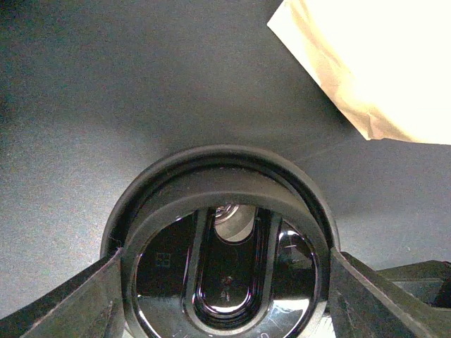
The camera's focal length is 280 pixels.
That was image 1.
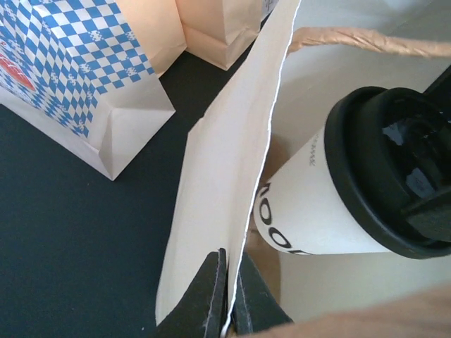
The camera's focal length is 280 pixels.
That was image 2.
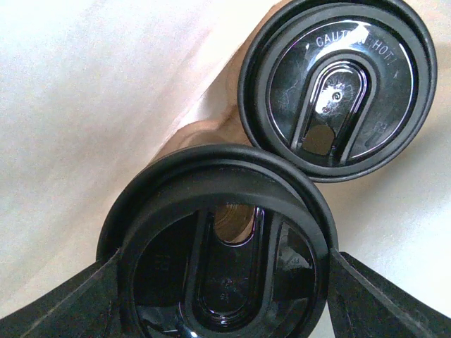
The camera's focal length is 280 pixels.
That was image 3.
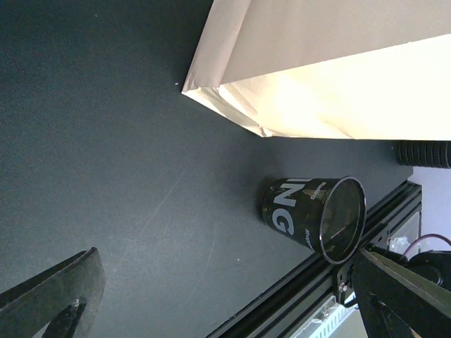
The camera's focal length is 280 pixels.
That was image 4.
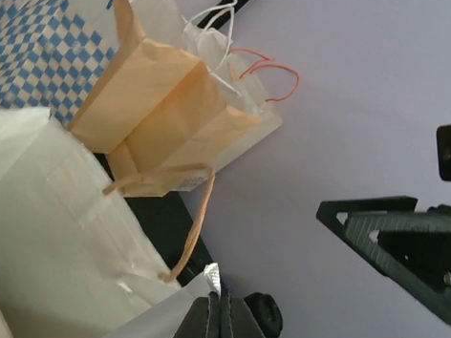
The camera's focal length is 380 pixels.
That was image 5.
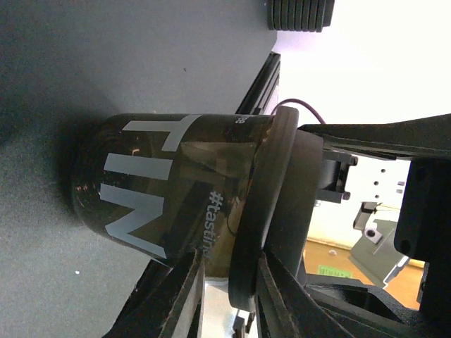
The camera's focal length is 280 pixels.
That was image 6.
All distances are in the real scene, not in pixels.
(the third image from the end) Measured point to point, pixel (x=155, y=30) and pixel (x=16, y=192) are 16.3 cm apart.
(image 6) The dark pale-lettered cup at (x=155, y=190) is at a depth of 10.4 cm.
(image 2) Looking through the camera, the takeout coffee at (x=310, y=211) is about 14.9 cm away.
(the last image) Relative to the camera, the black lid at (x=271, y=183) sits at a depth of 8.8 cm.
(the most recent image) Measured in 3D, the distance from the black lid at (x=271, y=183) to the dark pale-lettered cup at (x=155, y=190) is 4.4 cm.
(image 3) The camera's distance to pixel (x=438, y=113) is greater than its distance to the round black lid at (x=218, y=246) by 11.9 cm.
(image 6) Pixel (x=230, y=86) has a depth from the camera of 31.8 cm.
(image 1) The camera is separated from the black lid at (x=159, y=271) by 8.8 cm.
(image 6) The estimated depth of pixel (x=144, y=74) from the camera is 16.5 cm.
